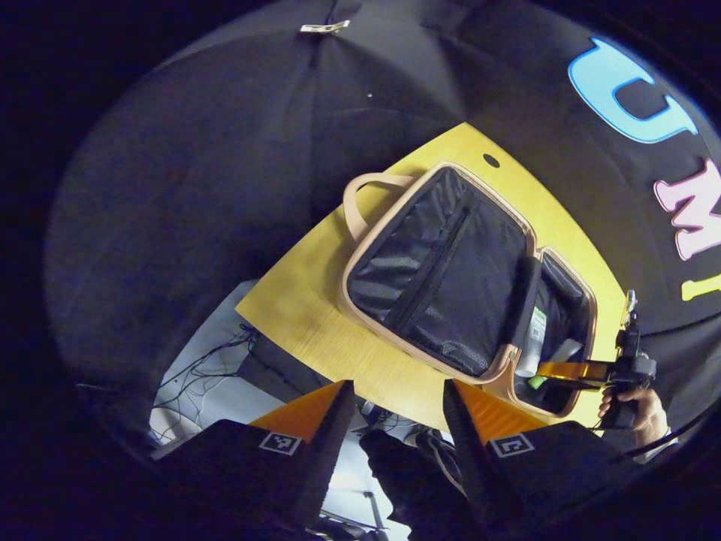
1. distance camera point (589,170)
Measure in m. Round it.
Roughly 0.35 m
2. How far away from the viewer does point (307,266) sit? Measure in m. Round it.
Roughly 0.29 m
3. Determine whether point (423,389) or point (280,394) is closer to the camera.
Point (423,389)
